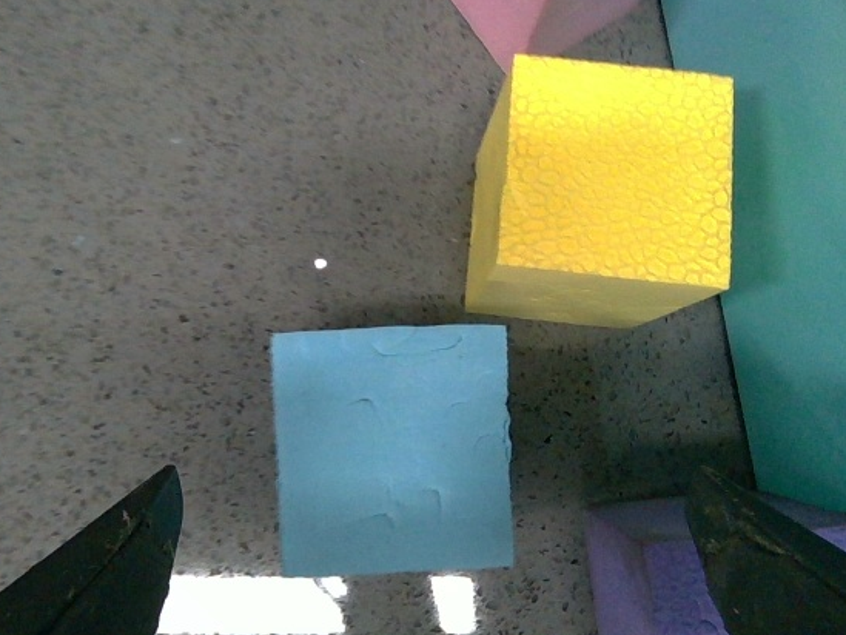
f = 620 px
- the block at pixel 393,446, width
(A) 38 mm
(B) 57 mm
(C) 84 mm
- (B) 57 mm
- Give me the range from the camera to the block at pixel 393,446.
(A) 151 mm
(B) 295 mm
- (A) 151 mm
